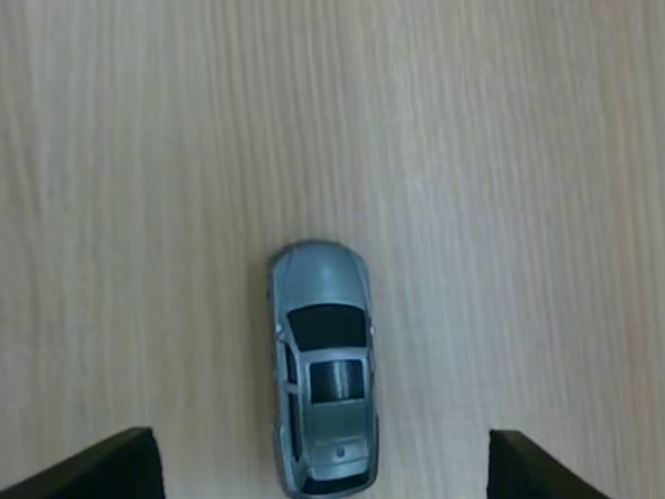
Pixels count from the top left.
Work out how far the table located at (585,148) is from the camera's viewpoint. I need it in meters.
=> 0.194 m
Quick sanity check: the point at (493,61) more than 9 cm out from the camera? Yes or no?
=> Yes
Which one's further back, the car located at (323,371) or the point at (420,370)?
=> The point at (420,370)
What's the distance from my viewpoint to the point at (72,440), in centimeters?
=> 15.3 cm
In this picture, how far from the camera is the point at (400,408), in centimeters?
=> 17.2 cm
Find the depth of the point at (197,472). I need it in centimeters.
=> 15.8 cm
